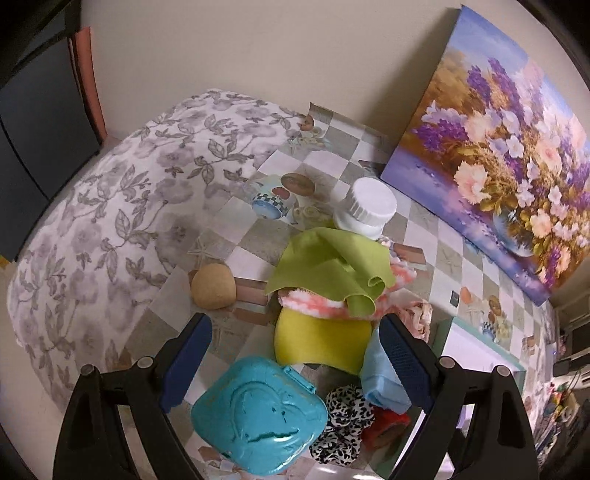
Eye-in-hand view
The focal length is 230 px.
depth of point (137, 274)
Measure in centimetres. 23.0 cm
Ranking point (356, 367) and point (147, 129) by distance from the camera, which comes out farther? point (147, 129)
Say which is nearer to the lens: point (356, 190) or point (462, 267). point (356, 190)
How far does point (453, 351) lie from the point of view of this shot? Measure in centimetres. 24.7 cm
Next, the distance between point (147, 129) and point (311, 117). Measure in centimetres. 34.6 cm
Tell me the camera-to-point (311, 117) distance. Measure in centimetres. 39.1 cm
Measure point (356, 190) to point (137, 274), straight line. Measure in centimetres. 26.7 cm
